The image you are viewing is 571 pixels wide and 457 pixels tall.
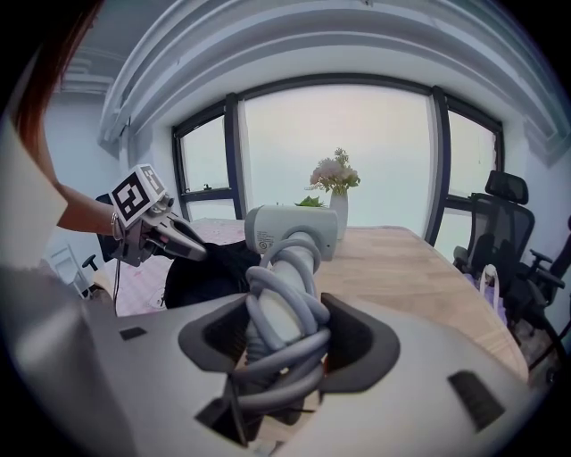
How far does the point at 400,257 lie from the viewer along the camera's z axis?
0.363 meters

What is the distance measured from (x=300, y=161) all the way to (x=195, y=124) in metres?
1.229

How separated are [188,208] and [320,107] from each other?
1.816 metres

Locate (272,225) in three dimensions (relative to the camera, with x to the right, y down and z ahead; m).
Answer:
(-0.016, -0.003, 0.135)

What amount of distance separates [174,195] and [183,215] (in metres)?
0.288

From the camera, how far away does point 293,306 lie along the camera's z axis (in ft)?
0.240

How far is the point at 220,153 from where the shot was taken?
44.90 inches

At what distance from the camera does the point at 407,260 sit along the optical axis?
0.343 metres

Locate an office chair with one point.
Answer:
[506, 233]

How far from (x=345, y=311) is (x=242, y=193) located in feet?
4.147

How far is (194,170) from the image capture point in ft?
4.319

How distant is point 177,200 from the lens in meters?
1.402

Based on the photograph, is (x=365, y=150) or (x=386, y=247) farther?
(x=365, y=150)

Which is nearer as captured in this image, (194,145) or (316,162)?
(316,162)

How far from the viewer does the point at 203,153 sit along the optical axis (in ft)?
3.940

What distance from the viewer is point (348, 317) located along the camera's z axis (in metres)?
0.061

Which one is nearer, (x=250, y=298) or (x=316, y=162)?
(x=250, y=298)

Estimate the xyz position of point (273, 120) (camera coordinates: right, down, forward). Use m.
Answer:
(-0.125, -0.887, 0.937)
